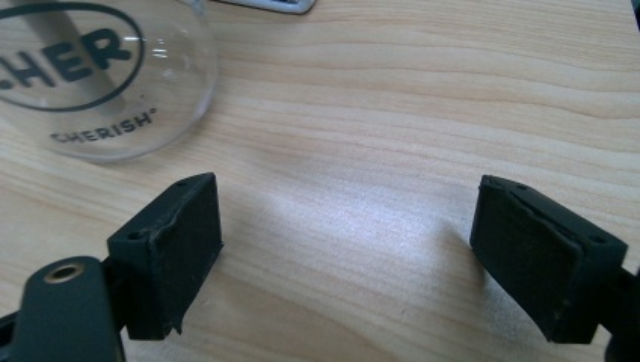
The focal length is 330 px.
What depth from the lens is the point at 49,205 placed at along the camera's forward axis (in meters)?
0.113

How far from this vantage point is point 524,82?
13.7 cm

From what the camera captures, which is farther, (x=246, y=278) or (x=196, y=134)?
(x=196, y=134)

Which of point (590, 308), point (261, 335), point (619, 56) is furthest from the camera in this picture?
point (619, 56)

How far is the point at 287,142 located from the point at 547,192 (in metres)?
0.094

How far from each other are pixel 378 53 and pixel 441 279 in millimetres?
100

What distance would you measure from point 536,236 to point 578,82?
0.350ft

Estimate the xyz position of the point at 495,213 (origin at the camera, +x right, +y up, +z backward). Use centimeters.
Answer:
(4.4, -0.8, -8.2)

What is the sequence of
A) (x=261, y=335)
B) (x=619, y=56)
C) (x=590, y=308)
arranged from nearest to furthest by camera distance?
(x=590, y=308)
(x=261, y=335)
(x=619, y=56)

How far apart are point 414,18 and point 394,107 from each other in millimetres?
57

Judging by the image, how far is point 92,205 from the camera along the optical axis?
4.45 inches

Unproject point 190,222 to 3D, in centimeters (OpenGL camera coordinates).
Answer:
(-2.9, -0.9, -7.4)

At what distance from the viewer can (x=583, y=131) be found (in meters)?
0.125

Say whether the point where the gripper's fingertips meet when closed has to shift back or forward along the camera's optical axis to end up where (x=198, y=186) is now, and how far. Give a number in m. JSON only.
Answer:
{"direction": "back", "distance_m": 0.033}

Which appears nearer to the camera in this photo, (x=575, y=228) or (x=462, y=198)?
(x=575, y=228)

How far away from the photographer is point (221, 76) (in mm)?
141

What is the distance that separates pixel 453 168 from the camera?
4.67 inches

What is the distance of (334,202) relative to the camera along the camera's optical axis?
11.2cm

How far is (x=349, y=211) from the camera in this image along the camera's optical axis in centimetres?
11.1

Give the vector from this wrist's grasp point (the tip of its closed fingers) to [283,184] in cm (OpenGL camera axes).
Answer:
(-2.2, 0.7, -0.4)

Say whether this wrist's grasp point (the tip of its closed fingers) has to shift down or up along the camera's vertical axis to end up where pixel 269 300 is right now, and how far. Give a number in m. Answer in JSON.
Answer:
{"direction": "down", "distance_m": 0.027}

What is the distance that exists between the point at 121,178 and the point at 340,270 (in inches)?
3.34

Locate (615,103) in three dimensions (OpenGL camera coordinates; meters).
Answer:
(0.119, 0.032, -0.131)

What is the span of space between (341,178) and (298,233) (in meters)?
0.025

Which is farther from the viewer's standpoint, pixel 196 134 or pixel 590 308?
pixel 196 134

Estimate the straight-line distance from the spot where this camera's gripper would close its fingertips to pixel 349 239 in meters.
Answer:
0.012

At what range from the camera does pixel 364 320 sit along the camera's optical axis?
95 mm
